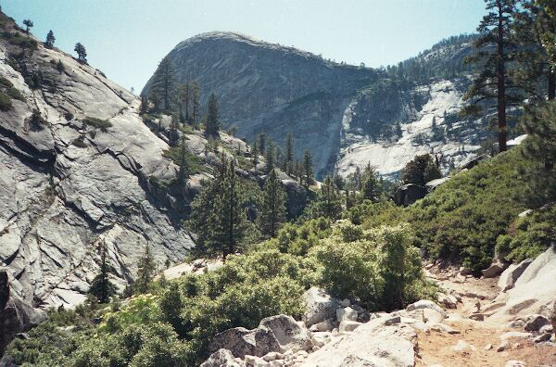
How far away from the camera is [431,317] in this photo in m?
10.9

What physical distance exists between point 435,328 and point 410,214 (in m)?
17.5

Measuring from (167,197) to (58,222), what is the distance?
21.8m

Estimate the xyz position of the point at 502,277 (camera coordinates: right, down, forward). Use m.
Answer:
(8.94, 3.74, 15.79)

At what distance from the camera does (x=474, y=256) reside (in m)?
18.5

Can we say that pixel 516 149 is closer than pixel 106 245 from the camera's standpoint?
Yes

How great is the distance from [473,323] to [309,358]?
4.55m

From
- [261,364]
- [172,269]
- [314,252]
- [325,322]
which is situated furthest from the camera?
[172,269]

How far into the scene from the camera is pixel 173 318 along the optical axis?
1485 centimetres

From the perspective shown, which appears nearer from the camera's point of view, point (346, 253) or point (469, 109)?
point (346, 253)

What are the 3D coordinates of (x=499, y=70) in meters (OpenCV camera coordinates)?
(17.70, -8.98, 31.64)

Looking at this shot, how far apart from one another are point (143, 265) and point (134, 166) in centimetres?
3490

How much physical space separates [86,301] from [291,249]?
26025mm

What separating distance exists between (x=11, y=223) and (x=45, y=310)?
15673 millimetres

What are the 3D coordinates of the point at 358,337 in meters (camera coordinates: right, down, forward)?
(1.94, 3.73, 9.59)

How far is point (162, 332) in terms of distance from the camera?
43.9 ft

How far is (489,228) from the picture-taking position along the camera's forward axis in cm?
1927

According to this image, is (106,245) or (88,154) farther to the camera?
(88,154)

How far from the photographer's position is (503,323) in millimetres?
10312

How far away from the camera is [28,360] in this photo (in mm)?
29422

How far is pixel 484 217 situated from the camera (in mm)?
20625

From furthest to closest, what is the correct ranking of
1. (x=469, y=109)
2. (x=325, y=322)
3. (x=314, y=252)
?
(x=469, y=109) > (x=314, y=252) > (x=325, y=322)

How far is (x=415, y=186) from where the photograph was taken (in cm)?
3962
